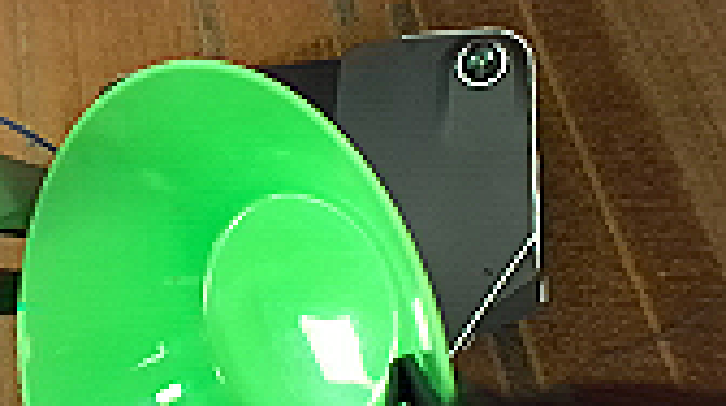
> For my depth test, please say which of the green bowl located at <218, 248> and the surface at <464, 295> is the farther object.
the surface at <464, 295>
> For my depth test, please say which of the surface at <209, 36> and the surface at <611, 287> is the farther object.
the surface at <209, 36>
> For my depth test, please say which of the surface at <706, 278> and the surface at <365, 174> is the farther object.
the surface at <706, 278>
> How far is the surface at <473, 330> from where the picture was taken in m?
approx. 0.408 meters
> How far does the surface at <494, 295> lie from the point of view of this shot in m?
approx. 0.407 meters
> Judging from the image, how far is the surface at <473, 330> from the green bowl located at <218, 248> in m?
approx. 0.310 meters
